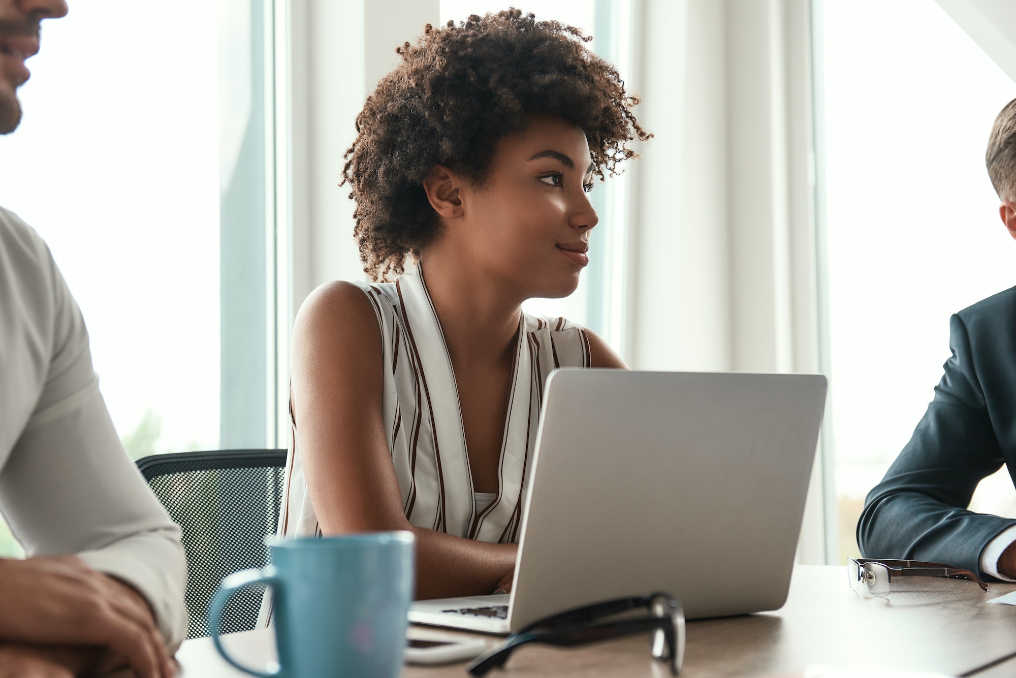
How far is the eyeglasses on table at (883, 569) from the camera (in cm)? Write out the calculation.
Endpoints: (848, 579), (987, 584)
Real span ≈ 17.1 cm
Span in the image = √((987 − 848)² + (584 − 579)²) = 139 px
Focal length ≈ 930 px
Distance = focal length × real span ÷ span in the image = 930 × 17.1 ÷ 139 = 114.4 cm
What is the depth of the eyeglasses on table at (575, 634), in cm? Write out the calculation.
Endpoints: (470, 663), (683, 662)
Real span ≈ 16.2 cm
Span in the image = √((683 − 470)² + (663 − 662)²) = 213 px
Distance = focal length × real span ÷ span in the image = 930 × 16.2 ÷ 213 = 70.7 cm
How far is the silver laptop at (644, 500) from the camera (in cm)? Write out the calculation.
Endpoints: (526, 500), (804, 500)
Real span ≈ 26.6 cm
Span in the image = 804 − 526 = 278 px
Distance = focal length × real span ÷ span in the image = 930 × 26.6 ÷ 278 = 89.0 cm
